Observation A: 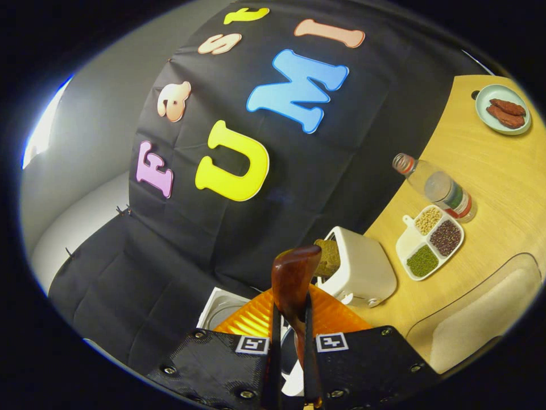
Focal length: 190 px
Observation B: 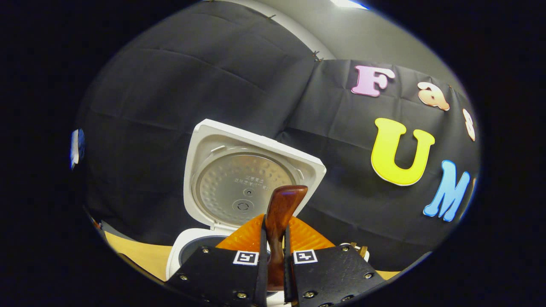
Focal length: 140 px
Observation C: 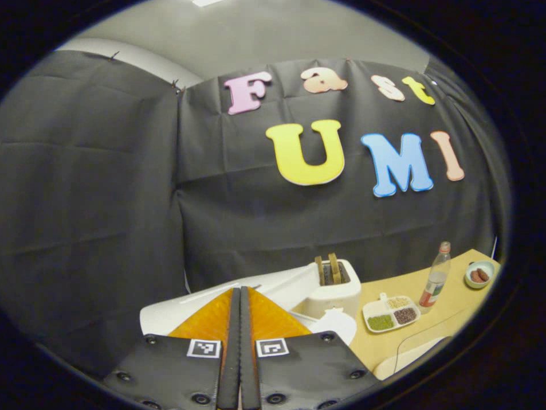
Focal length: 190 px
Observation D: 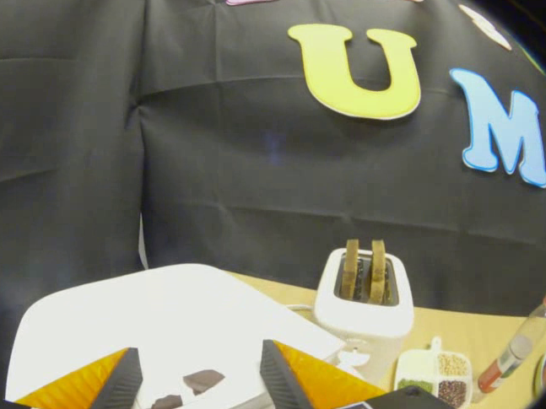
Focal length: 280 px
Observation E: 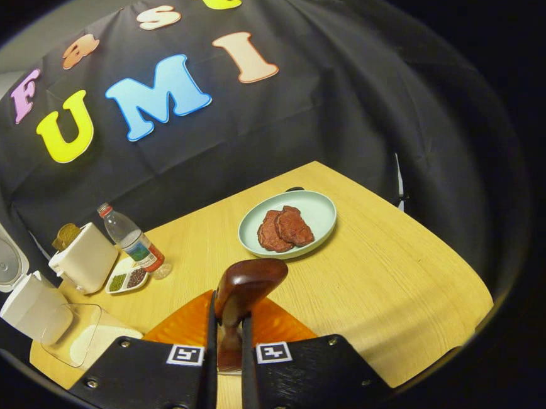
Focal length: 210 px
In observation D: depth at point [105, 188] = 0.525 metres.
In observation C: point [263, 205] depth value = 0.807 metres.
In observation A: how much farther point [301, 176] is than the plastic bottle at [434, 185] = 0.448 metres.
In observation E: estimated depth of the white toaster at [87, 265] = 0.350 metres.
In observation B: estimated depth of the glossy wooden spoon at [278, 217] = 0.103 metres.
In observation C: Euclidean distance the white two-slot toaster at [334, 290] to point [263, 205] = 0.526 metres.
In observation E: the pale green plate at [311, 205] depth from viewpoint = 0.438 metres.
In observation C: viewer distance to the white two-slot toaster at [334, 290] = 0.368 metres.
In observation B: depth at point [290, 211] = 0.103 metres.
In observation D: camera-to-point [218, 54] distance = 0.559 metres.
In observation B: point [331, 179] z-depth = 0.568 metres.
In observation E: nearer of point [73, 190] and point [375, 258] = Point [375, 258].
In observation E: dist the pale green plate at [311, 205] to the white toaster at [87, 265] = 0.611 metres.
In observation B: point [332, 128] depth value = 0.626 metres.
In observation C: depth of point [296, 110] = 0.796 metres.
